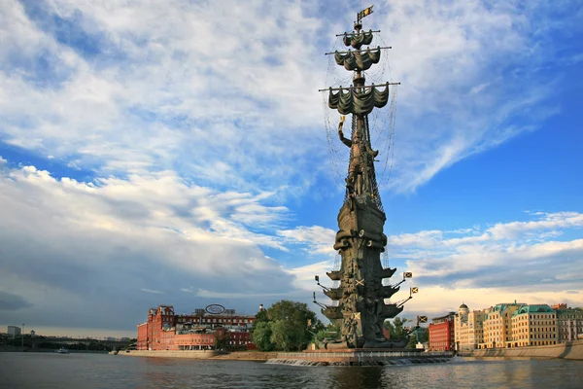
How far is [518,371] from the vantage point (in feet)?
216

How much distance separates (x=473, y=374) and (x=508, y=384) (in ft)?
49.1

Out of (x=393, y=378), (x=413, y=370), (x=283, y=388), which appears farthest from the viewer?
(x=413, y=370)

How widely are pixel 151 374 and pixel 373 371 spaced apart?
87.3ft

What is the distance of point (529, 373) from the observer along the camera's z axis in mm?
61688

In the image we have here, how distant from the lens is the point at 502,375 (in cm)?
5953

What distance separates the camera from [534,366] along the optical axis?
7919 cm

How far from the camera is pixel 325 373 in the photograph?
64.9 metres

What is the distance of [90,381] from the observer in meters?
57.9

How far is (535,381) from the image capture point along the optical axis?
167 feet

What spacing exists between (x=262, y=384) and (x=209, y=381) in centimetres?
781

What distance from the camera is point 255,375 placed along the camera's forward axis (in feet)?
213

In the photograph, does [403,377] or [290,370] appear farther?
[290,370]

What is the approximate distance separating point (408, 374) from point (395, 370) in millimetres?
9271

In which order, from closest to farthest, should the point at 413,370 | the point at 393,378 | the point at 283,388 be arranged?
the point at 283,388, the point at 393,378, the point at 413,370

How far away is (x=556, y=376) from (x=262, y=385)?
28780mm

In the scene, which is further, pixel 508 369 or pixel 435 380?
pixel 508 369

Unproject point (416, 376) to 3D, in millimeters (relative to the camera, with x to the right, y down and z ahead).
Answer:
(12663, 18477, 58812)

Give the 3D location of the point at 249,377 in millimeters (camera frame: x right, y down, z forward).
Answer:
(-4505, 19524, 61812)

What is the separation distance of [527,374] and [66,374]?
52.0 meters

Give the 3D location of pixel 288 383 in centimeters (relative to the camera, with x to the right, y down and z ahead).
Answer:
(-31, 1700, 5216)

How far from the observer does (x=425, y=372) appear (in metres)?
65.4

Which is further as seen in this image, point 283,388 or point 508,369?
point 508,369
